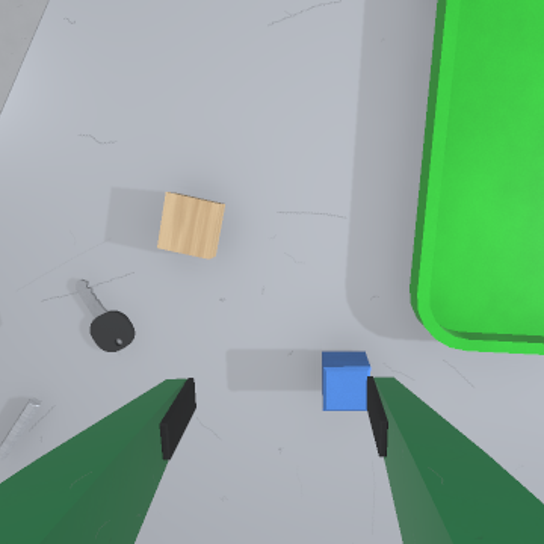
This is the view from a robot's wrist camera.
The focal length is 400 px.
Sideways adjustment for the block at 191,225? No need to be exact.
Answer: 5 cm to the left.
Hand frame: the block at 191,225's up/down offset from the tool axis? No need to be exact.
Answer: 5 cm up.
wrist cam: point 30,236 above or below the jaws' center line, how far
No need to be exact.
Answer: 4 cm up.
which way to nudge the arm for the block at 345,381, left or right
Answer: Right.
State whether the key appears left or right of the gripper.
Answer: Left.
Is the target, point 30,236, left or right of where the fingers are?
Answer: Left.
